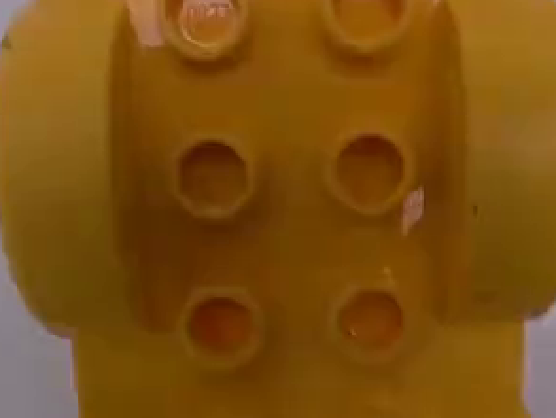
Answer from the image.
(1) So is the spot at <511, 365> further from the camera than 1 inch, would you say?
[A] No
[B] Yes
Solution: [B] Yes
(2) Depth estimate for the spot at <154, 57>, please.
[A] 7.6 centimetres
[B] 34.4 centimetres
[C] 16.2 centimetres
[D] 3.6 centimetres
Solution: [A] 7.6 centimetres
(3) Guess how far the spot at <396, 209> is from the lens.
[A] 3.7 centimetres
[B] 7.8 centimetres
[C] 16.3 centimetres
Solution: [B] 7.8 centimetres
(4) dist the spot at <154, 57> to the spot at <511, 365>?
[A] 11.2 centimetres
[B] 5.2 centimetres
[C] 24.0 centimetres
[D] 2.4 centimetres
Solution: [B] 5.2 centimetres
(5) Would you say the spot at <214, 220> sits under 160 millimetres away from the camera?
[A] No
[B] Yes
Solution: [B] Yes
